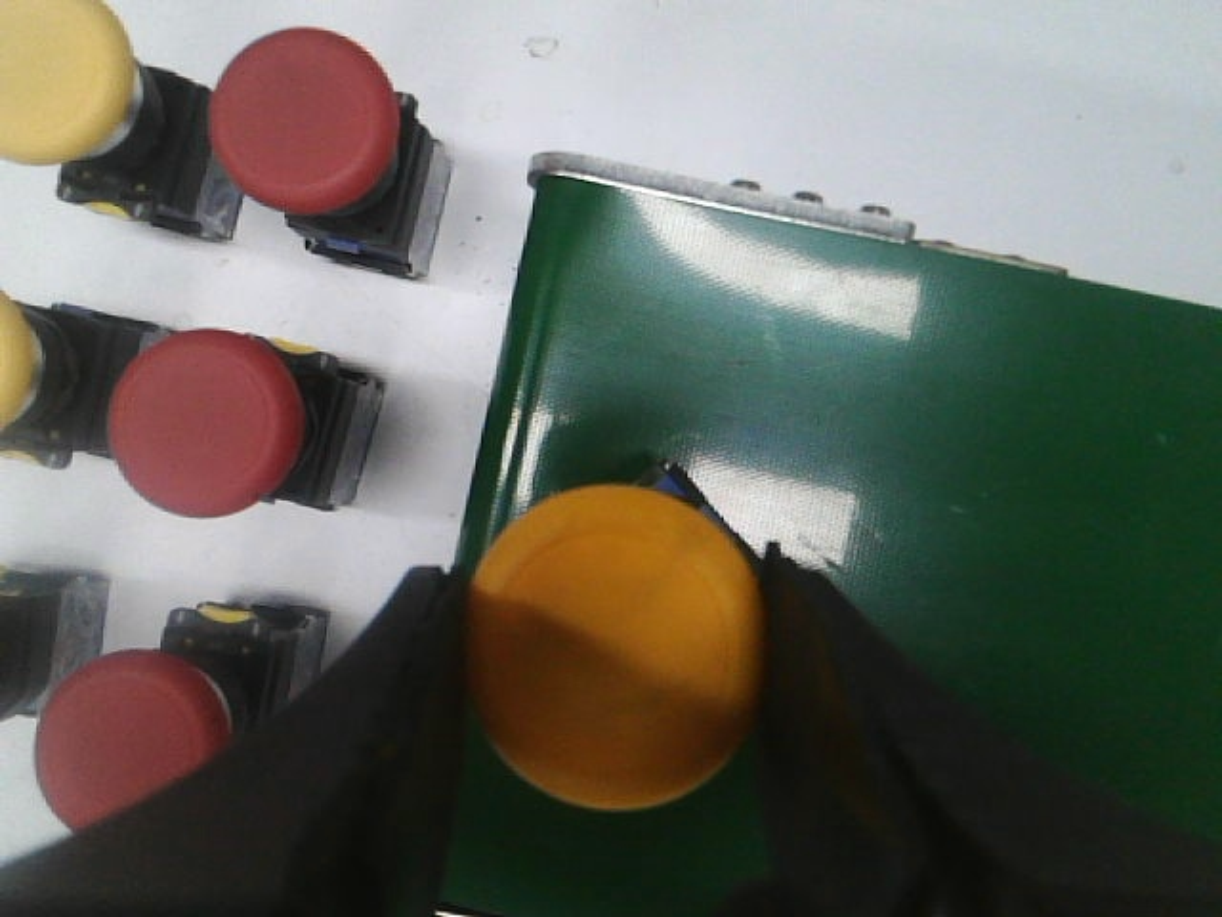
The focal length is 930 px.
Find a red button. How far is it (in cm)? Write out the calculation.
Pixel: (302, 113)
Endpoints: (210, 121), (398, 121)
Size in the image = 398 − 210 = 188 px
Real size ≈ 3.8 cm
Distance from the camera = focal length × real size / size in the image = 930 × 3.8 / 188 = 18.8 cm
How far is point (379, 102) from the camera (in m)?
0.191
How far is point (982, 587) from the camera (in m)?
0.190
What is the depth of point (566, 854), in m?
0.187
